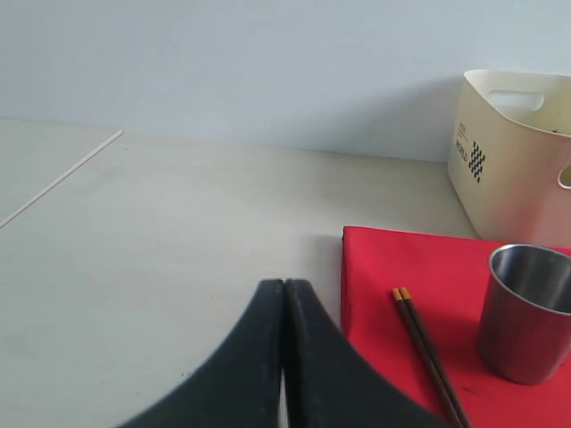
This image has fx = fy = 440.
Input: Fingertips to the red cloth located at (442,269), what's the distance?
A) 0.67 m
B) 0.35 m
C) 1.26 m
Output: B
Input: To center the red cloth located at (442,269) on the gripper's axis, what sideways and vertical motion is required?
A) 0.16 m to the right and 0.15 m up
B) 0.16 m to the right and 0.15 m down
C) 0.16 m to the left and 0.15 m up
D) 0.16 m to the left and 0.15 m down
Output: B
